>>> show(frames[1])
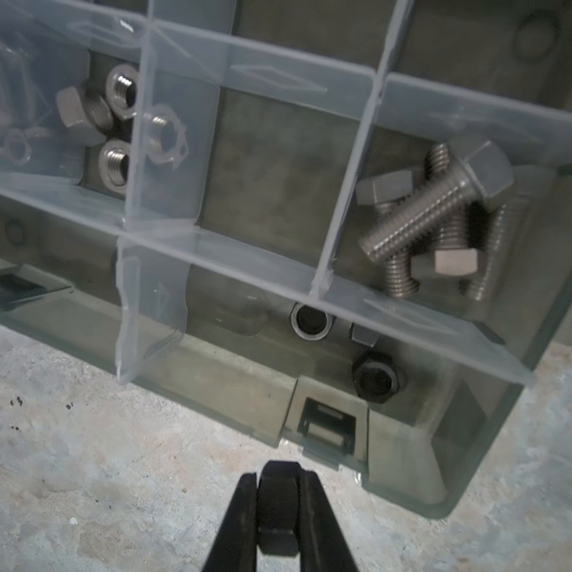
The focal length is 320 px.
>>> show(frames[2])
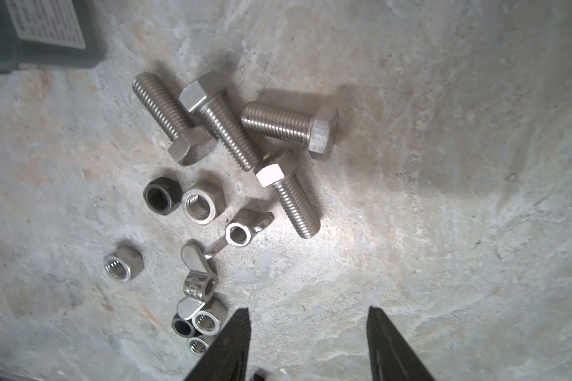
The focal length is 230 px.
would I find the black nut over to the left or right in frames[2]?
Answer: left
